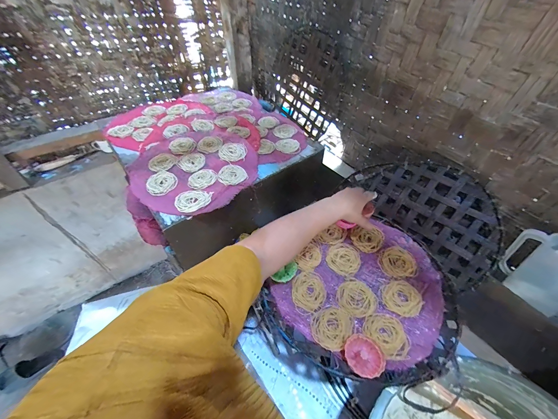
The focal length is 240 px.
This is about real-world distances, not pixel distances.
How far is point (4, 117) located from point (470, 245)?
1479 mm

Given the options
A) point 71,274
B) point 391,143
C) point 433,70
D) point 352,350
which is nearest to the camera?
point 352,350

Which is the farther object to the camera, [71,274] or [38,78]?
[71,274]

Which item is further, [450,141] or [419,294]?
[450,141]

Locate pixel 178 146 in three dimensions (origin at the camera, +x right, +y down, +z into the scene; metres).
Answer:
(-0.299, -0.186, 0.714)

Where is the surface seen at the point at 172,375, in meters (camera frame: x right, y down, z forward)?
(-0.082, 0.128, 0.186)

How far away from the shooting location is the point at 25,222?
36.61 inches

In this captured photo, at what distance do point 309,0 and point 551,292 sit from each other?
3.355 ft

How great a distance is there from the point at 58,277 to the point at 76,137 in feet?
2.280

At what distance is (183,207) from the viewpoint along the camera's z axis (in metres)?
0.572

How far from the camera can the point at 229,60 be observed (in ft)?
3.781

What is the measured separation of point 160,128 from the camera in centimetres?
79.7

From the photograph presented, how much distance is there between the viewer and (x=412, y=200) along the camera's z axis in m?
0.621

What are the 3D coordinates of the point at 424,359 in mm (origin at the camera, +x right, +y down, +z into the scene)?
(239, 246, 395)

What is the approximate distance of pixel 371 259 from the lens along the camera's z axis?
52.9cm

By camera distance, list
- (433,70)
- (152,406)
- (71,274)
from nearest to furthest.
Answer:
(152,406) < (433,70) < (71,274)

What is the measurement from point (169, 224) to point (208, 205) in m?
0.096

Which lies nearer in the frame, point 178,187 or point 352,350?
point 352,350

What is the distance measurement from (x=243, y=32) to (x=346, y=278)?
1.098 metres

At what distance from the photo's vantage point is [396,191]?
2.116 ft

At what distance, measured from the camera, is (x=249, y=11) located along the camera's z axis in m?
1.011

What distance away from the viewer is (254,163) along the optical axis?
68.7 cm

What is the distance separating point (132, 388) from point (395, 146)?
81.2 centimetres
